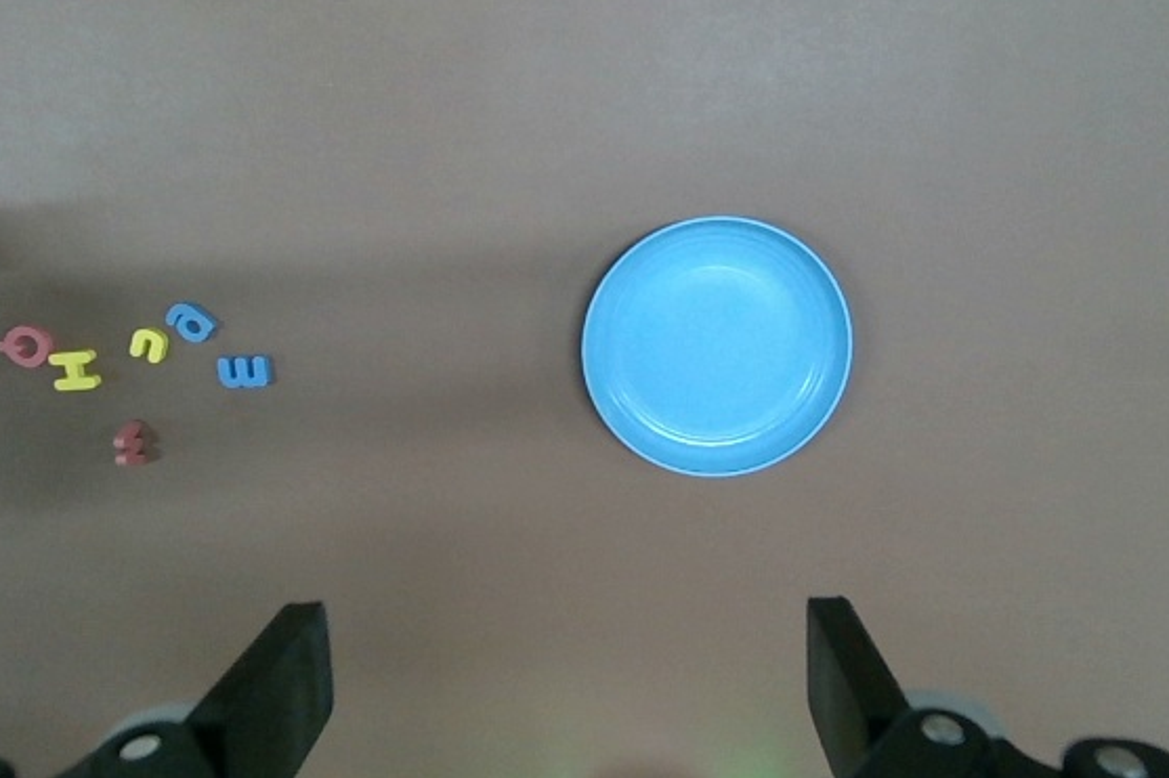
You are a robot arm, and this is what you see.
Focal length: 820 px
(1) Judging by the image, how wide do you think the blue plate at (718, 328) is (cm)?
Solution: 19.7
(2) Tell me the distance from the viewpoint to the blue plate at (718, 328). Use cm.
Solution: 61.1
